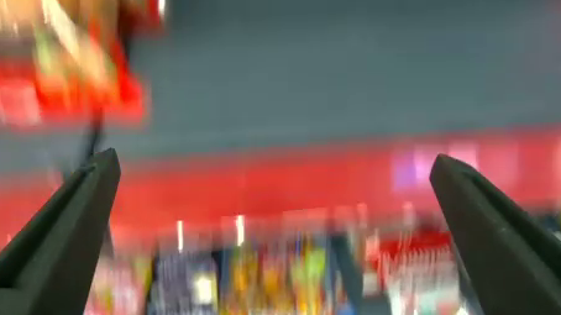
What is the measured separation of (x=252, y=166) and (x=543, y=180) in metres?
0.132

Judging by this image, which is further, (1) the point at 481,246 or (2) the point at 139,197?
(2) the point at 139,197

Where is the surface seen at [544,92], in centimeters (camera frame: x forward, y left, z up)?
(21.1, -12.7, 3.1)

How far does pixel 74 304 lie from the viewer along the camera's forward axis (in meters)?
0.085

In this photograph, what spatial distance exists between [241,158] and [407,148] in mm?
73

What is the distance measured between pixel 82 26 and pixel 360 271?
16.35 inches

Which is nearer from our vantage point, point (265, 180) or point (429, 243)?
point (265, 180)

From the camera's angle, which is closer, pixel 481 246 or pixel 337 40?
pixel 481 246

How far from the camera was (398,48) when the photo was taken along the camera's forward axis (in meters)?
0.250

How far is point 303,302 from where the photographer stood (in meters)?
0.456

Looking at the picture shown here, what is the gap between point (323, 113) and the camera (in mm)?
204

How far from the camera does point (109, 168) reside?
0.113 m

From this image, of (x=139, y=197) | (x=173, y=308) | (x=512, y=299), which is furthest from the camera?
(x=173, y=308)

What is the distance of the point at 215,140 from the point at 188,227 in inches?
1.70

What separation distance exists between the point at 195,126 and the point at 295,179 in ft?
0.186

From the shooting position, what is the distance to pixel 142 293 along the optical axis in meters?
0.479

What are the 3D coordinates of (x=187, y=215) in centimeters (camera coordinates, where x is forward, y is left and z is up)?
(18.6, 4.4, -2.7)

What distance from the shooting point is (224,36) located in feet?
0.890

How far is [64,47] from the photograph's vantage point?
203 mm

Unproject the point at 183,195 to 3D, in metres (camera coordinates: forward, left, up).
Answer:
(0.184, 0.045, -0.018)

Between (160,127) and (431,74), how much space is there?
0.145 m

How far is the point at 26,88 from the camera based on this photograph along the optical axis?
0.671 feet

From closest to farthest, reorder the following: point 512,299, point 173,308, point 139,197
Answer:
point 512,299 < point 139,197 < point 173,308
